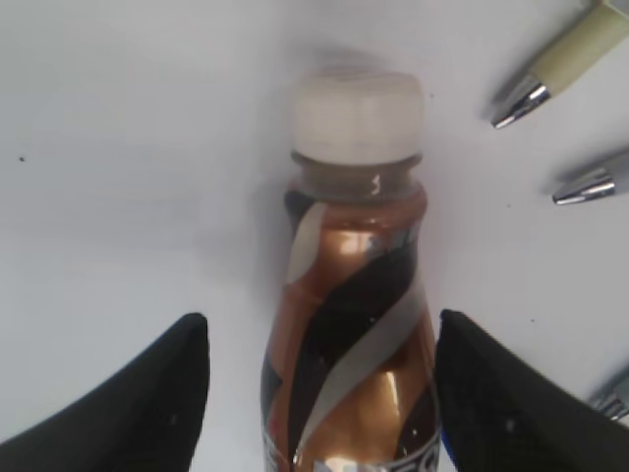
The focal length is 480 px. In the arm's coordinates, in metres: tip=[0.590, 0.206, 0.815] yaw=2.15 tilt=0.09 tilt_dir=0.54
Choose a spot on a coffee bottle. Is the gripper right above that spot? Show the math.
Coffee bottle: pixel (349, 324)
Going straight down, the gripper lands at: (324, 336)
Offset right in the image ~ 0.007 m
Offset up in the image ~ 0.003 m
Image right, in the arm's axes = (cos(yaw), sin(yaw)) = (cos(2.15), sin(2.15)) = (-0.547, 0.837)
Image up, in the arm's axes = (-sin(yaw), cos(yaw)) = (-0.837, -0.547)
Move = offset right * image right + offset up * image up = 0.007 * (-0.547, 0.837) + 0.003 * (-0.837, -0.547) = (-0.006, 0.004) m
New position = tip + move = (0.590, 0.206) + (-0.006, 0.004) = (0.584, 0.210) m
Distance to move = sqrt((-0.006)**2 + 0.004**2) = 0.007 m
Lined up (within 0.02 m)? 0.007 < 0.02, so yes
